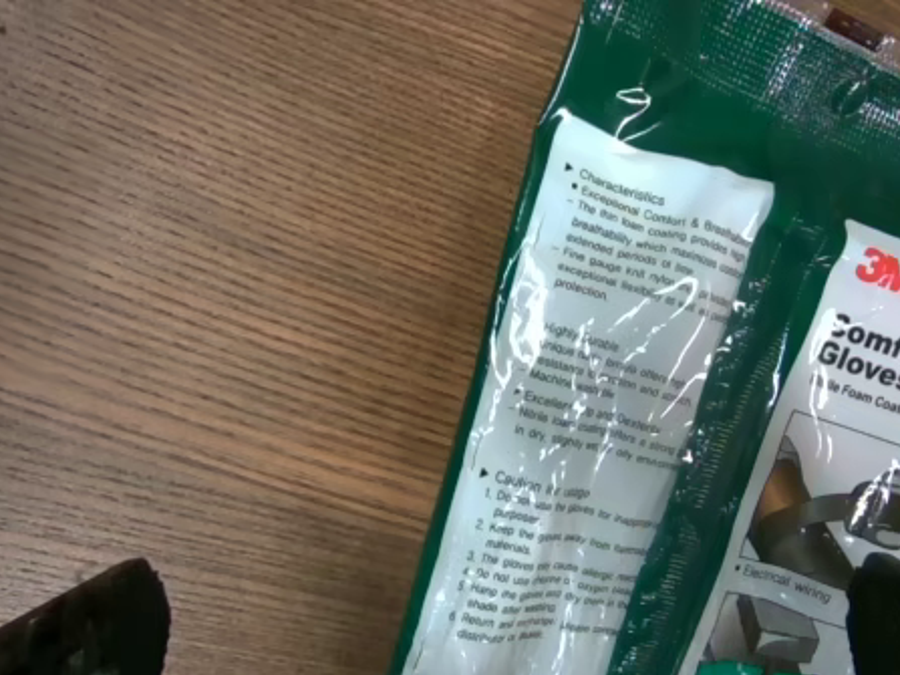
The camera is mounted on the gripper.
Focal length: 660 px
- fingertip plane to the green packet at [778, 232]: 3.1 in
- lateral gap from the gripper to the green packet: 2.5 in to the right
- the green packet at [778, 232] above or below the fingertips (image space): above
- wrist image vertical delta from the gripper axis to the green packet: 1.3 in up
